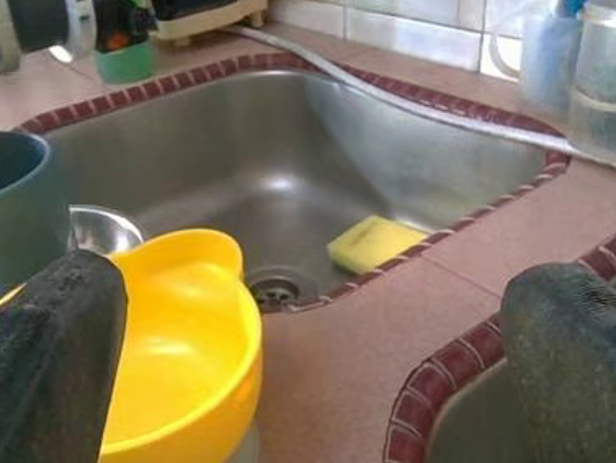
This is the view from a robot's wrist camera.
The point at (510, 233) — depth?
I'd estimate 39.6cm.
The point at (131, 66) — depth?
I'd estimate 69.2cm.
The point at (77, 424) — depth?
I'd estimate 7.6cm.
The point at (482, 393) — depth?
I'd estimate 31.5cm.
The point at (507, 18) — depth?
I'd estimate 60.2cm.
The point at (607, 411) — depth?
I'd estimate 7.3cm.
